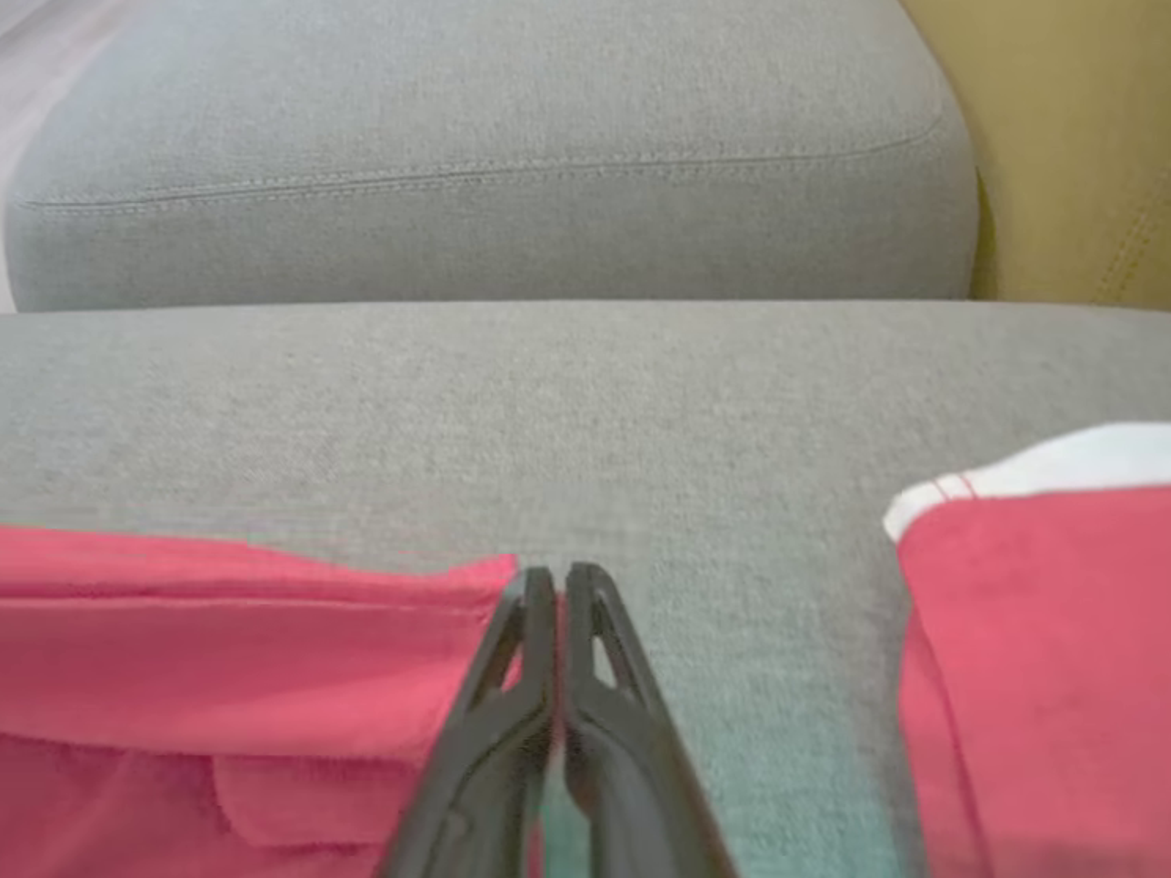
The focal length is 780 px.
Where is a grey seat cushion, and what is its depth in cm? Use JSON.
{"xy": [447, 98], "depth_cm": 39.3}
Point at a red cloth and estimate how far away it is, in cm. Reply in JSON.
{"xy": [41, 767], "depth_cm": 13.2}
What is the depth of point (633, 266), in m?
0.39
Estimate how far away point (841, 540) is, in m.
0.17
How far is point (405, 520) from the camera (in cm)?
18.5
